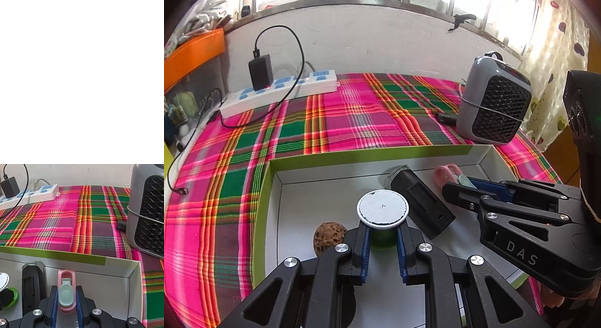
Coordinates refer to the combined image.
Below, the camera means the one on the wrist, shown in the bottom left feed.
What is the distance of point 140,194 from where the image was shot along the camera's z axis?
11.0 cm

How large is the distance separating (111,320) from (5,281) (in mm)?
111

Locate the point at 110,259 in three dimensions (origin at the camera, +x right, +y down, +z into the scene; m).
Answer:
(0.030, 0.013, 0.119)

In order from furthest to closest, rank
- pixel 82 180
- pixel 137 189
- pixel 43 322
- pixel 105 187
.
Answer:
1. pixel 82 180
2. pixel 105 187
3. pixel 137 189
4. pixel 43 322

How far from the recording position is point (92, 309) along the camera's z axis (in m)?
0.08

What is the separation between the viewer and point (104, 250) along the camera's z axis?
0.565ft

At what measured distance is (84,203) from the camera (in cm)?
27.8

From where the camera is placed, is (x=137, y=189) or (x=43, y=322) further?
(x=137, y=189)

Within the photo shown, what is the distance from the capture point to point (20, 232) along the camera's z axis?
0.706 feet

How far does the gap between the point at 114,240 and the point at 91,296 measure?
0.319 feet

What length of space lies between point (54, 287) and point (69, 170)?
42.5cm

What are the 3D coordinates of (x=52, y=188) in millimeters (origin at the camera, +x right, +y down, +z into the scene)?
(-79, -168, 306)

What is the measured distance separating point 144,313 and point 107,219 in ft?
0.57

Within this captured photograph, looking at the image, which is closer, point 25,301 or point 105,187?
point 25,301

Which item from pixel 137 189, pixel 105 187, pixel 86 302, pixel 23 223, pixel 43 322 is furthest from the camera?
pixel 105 187

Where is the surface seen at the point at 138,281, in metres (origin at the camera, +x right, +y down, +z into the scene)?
(0.056, 0.033, 0.104)

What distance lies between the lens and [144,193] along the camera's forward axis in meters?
0.11

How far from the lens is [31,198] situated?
0.30 m

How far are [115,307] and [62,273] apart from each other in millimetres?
70

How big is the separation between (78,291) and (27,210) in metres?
0.27

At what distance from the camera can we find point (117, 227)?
202mm

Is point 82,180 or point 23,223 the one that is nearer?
point 23,223

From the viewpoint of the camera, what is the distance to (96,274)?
0.14m
